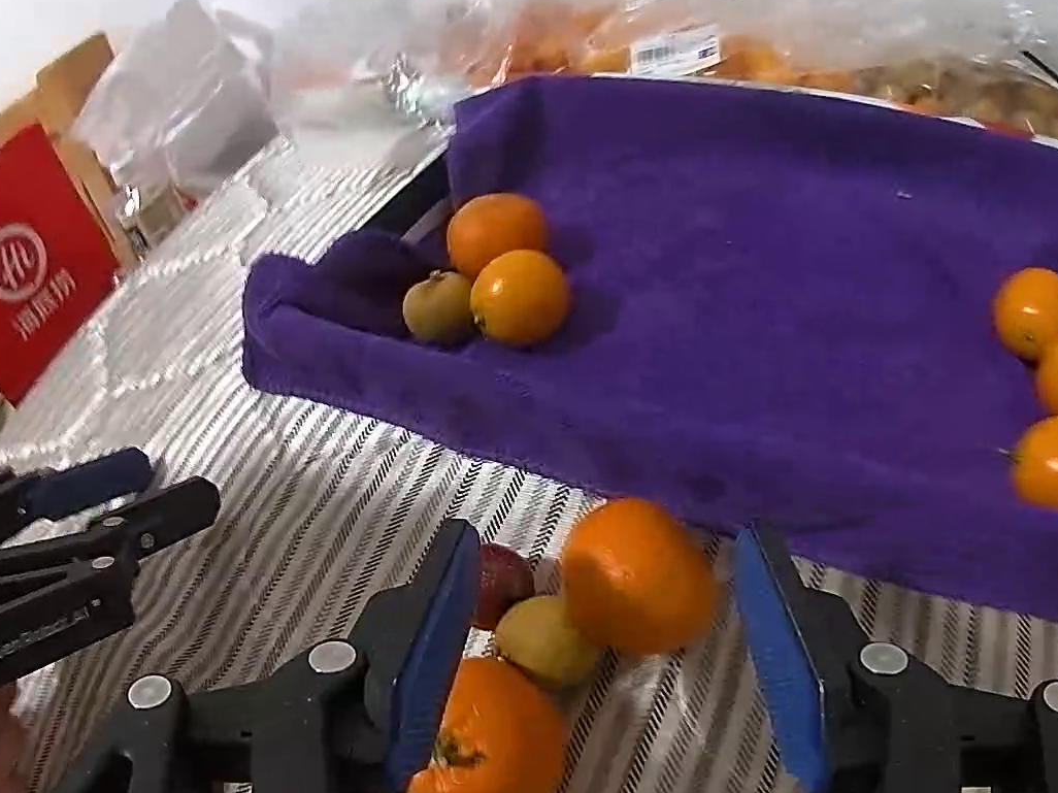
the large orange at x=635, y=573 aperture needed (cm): 3.4
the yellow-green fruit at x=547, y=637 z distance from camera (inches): 5.5
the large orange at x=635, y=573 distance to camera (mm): 135
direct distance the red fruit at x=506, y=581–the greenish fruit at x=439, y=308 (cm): 10.5
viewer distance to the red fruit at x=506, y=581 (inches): 6.0
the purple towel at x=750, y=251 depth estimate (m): 0.248
